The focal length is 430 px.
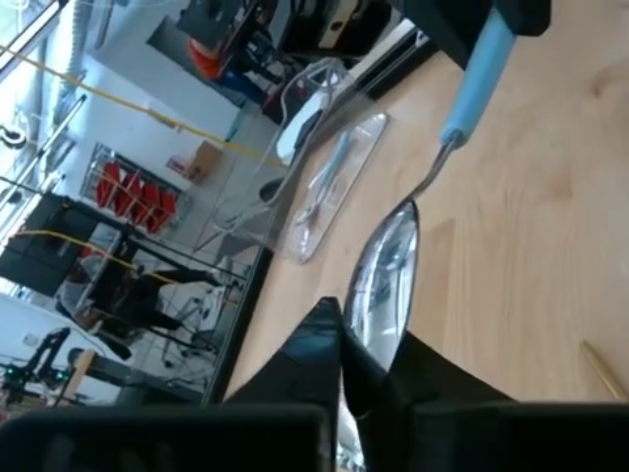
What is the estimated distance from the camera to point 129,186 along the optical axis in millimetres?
5176

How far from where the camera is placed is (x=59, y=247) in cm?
257.0

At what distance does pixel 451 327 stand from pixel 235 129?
216.30 inches

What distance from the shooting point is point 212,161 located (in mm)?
5398

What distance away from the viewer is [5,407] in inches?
98.86

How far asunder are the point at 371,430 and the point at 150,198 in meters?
5.566

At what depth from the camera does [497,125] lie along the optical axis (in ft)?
1.206

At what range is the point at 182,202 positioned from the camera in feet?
17.061

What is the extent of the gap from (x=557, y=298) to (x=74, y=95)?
579.8 centimetres

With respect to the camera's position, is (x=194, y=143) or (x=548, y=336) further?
(x=194, y=143)

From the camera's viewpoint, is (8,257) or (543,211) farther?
(8,257)

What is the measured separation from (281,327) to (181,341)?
304.7 centimetres

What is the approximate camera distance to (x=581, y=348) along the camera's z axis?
216 millimetres

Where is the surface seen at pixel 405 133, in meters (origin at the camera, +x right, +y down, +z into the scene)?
(0.108, -0.122, 0.507)

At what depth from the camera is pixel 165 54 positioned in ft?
17.176

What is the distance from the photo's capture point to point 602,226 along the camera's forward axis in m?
0.241

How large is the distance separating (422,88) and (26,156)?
17.920 feet

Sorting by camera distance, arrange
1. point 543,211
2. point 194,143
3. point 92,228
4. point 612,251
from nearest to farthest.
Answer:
point 612,251 → point 543,211 → point 92,228 → point 194,143

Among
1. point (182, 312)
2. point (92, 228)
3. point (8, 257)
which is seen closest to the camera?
point (8, 257)

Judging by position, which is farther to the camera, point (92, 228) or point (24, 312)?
point (24, 312)

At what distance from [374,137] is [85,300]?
272.3 cm

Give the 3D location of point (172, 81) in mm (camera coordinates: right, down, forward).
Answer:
(-1786, -1932, 5304)

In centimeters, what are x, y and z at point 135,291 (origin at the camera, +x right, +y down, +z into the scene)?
(-126.9, 39.5, 298.5)
